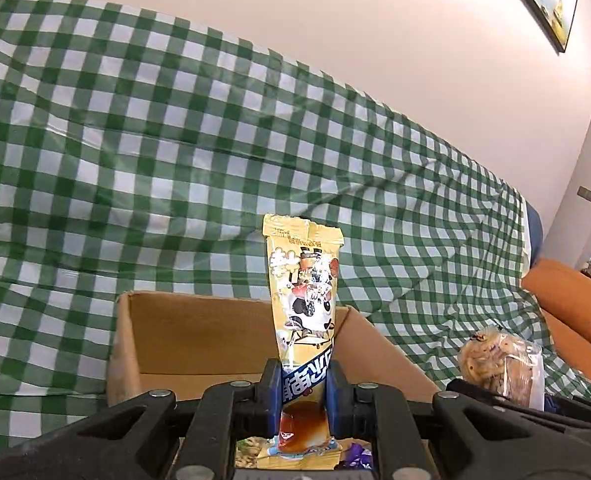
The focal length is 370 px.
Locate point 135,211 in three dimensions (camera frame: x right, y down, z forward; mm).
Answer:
(-234, -45, 504)

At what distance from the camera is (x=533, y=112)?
1.255 metres

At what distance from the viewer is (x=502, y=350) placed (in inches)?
7.99

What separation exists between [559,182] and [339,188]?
1654mm

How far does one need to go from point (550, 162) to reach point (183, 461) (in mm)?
1960

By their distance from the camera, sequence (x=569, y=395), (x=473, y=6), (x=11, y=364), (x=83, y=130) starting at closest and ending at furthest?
(x=11, y=364), (x=83, y=130), (x=569, y=395), (x=473, y=6)

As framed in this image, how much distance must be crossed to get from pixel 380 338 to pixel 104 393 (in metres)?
0.316

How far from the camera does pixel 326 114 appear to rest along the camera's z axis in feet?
2.243

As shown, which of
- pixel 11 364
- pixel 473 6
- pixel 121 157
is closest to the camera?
pixel 11 364

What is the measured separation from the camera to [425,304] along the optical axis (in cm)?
84.1

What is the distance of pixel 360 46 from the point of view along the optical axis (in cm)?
80.8

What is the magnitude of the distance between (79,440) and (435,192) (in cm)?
92.2

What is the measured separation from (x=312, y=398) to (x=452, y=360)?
0.695 meters

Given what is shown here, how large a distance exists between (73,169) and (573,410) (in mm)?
590

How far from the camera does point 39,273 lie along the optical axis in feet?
1.456

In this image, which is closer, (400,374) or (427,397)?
(427,397)

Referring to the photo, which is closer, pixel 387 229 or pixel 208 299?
pixel 208 299

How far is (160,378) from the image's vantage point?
13.96 inches

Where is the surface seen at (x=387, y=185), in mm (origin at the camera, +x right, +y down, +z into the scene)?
(200, -122, 781)

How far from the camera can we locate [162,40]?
0.500 metres

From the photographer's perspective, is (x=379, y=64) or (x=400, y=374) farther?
(x=379, y=64)

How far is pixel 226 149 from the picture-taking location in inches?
23.22

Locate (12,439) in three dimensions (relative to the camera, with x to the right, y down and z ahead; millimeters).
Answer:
(-260, 169, 221)
